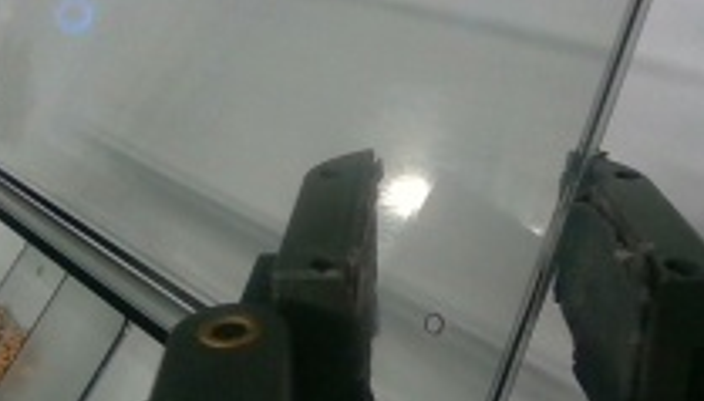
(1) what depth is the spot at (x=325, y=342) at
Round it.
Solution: Approx. 7 cm
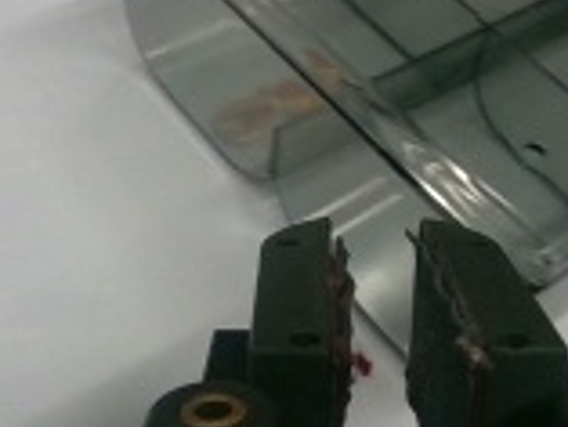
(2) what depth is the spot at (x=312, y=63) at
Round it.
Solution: Approx. 14 cm
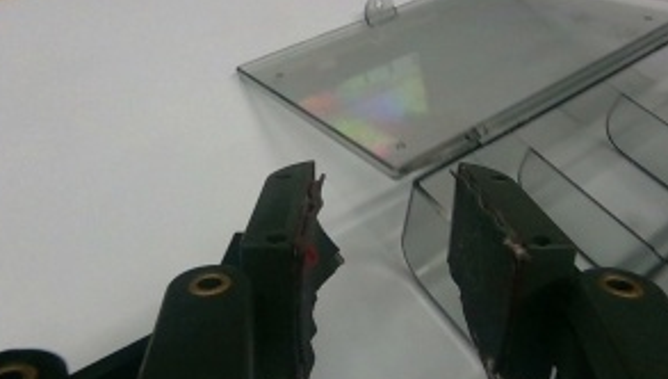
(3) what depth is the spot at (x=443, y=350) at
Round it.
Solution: Approx. 17 cm
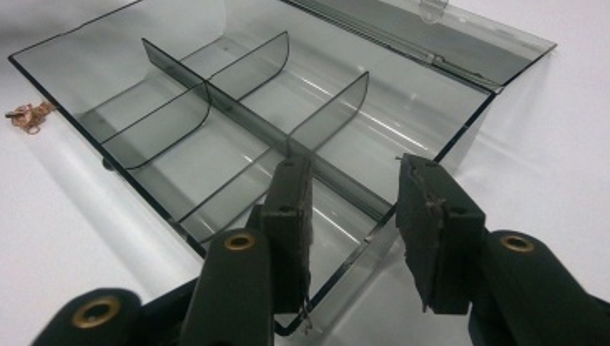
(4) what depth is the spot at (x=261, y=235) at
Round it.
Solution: Approx. 7 cm
